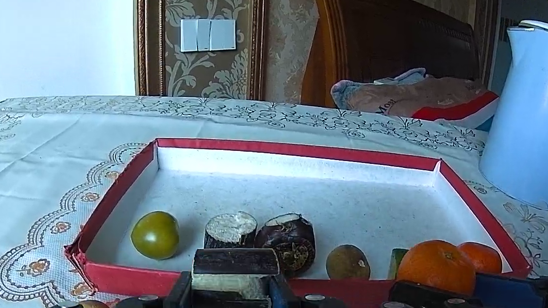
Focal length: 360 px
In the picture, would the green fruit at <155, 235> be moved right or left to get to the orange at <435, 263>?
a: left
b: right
b
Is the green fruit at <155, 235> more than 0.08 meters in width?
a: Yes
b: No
b
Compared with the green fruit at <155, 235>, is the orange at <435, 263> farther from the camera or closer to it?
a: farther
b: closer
b
